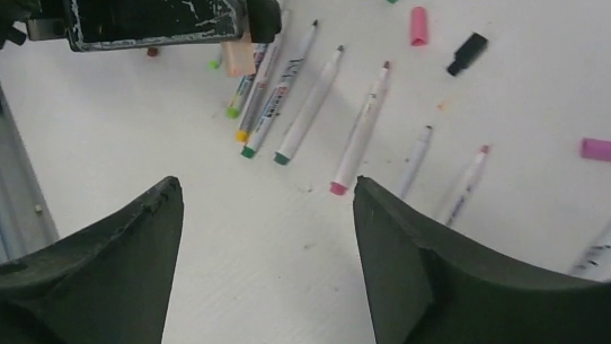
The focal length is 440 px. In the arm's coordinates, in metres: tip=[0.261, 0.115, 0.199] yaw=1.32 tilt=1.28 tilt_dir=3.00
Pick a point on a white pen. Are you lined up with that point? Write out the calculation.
White pen: pixel (302, 121)
Spot straight below the gripper: (361, 251)
Error right in the image ≈ -0.040 m
Error up in the image ≈ 0.104 m
Image right, in the arm's axes = (cos(yaw), sin(yaw)) = (cos(1.32), sin(1.32)) = (0.248, 0.969)
Image up, in the arm's axes = (-sin(yaw), cos(yaw)) = (-0.969, 0.248)
Move = error right × image right + error up × image up = -0.040 × (0.248, 0.969) + 0.104 × (-0.969, 0.248) = (-0.111, -0.013) m
Goal = tip + move = (0.261, 0.115) + (-0.111, -0.013) = (0.150, 0.102) m
Distance to move = √((-0.111)² + (-0.013)²) = 0.112 m
Lined up (within 0.02 m)? 0.112 ≥ 0.02, so no
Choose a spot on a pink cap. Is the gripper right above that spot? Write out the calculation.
Pink cap: pixel (418, 29)
Spot straight below the gripper: (361, 251)
Error right in the image ≈ 0.058 m
Error up in the image ≈ 0.166 m
Image right, in the arm's axes = (cos(yaw), sin(yaw)) = (cos(1.32), sin(1.32)) = (0.248, 0.969)
Image up, in the arm's axes = (-sin(yaw), cos(yaw)) = (-0.969, 0.248)
Move = error right × image right + error up × image up = 0.058 × (0.248, 0.969) + 0.166 × (-0.969, 0.248) = (-0.146, 0.097) m
Goal = tip + move = (0.261, 0.115) + (-0.146, 0.097) = (0.115, 0.212) m
Distance to move = √((-0.146)² + 0.097²) = 0.175 m
Lined up (within 0.02 m)? 0.175 ≥ 0.02, so no
